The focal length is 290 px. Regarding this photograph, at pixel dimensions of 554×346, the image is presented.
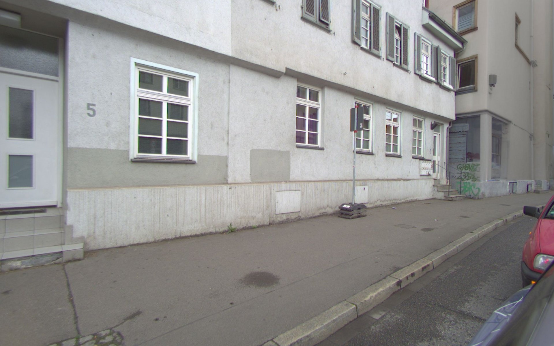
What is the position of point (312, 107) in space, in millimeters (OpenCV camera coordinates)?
(1127, -1704, 8173)

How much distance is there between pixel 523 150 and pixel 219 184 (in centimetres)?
1723

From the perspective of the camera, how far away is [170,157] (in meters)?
5.37

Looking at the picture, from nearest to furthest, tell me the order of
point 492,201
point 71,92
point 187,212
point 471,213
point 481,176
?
point 71,92
point 187,212
point 471,213
point 492,201
point 481,176

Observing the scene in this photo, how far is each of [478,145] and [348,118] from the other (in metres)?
8.64

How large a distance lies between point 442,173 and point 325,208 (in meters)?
8.71

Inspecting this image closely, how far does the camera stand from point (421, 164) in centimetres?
1187

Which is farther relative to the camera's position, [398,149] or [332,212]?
[398,149]

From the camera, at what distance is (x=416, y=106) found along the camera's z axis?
1118cm

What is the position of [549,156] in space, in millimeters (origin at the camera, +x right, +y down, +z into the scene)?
(16977, -777, 17584)

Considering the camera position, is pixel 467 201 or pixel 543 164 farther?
pixel 543 164

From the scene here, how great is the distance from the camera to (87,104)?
446cm

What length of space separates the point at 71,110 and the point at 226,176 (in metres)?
2.86

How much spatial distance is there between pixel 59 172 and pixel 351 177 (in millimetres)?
7198

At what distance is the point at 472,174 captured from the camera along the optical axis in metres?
13.5

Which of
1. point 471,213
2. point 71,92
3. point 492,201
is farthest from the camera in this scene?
point 492,201

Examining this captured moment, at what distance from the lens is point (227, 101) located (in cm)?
604

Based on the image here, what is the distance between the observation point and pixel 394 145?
35.7ft

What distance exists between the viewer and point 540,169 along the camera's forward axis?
1674 cm

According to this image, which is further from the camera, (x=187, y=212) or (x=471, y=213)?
(x=471, y=213)

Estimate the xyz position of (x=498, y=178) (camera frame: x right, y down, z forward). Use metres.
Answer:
(11.19, 0.40, 14.24)

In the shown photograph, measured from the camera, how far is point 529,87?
15.6m

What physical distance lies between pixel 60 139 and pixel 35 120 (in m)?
0.49
